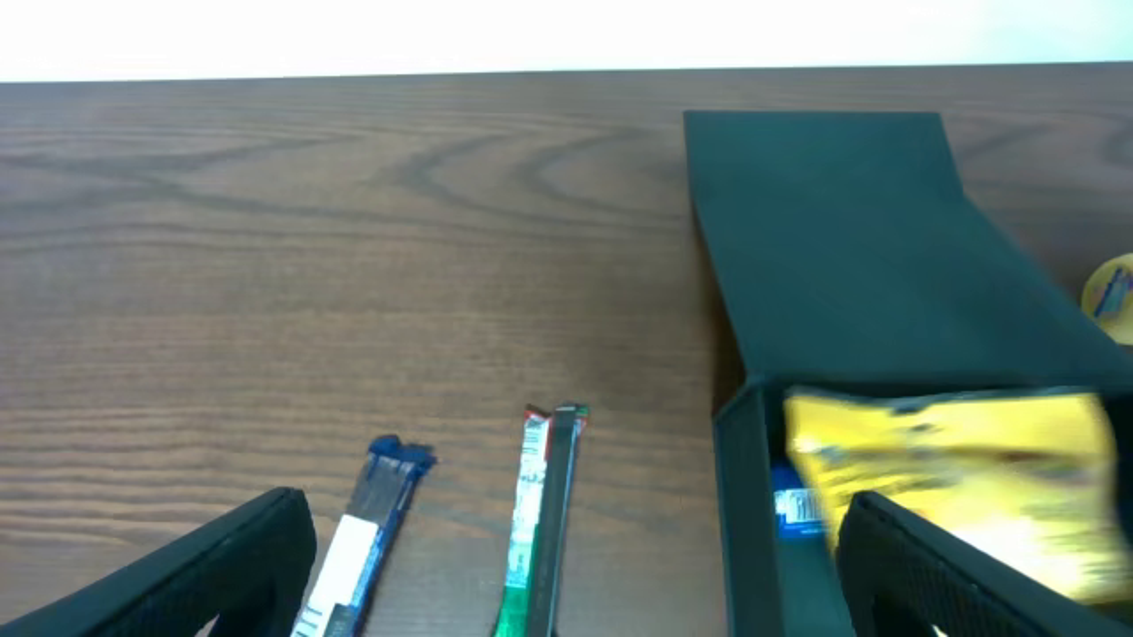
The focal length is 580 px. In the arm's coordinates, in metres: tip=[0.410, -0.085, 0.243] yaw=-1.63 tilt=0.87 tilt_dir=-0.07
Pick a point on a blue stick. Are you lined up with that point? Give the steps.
Blue stick: pixel (363, 529)
Spot straight below the gripper: (560, 557)
Offset right in the picture ≈ -0.107 m
Offset up in the picture ≈ 0.013 m
Picture right, in the arm's axes = (cos(yaw), sin(yaw)) = (cos(-1.63), sin(-1.63)) = (-0.059, -0.998)
Picture up, in the arm's axes = (-sin(yaw), cos(yaw)) = (0.998, -0.059)
Move = offset right × picture right + offset up × picture up = -0.107 × (-0.059, -0.998) + 0.013 × (0.998, -0.059) = (0.019, 0.106) m
Target = tip + move = (0.410, -0.085) + (0.019, 0.106) = (0.429, 0.021) m
Distance to move = √(0.019² + 0.106²) = 0.108 m
Lined up (within 0.02 m)? 0.108 ≥ 0.02, so no
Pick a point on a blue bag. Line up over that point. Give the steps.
Blue bag: pixel (799, 510)
Spot straight below the gripper: (560, 557)
Offset right in the picture ≈ 0.123 m
Offset up in the picture ≈ 0.023 m
Picture right, in the arm's axes = (cos(yaw), sin(yaw)) = (cos(-1.63), sin(-1.63)) = (-0.059, -0.998)
Picture up, in the arm's axes = (-sin(yaw), cos(yaw)) = (0.998, -0.059)
Move = offset right × picture right + offset up × picture up = 0.123 × (-0.059, -0.998) + 0.023 × (0.998, -0.059) = (0.016, -0.124) m
Target = tip + move = (0.410, -0.085) + (0.016, -0.124) = (0.426, -0.209) m
Distance to move = √(0.016² + (-0.124)²) = 0.125 m
Lined up before the move (within 0.02 m)? 0.125 ≥ 0.02, so no
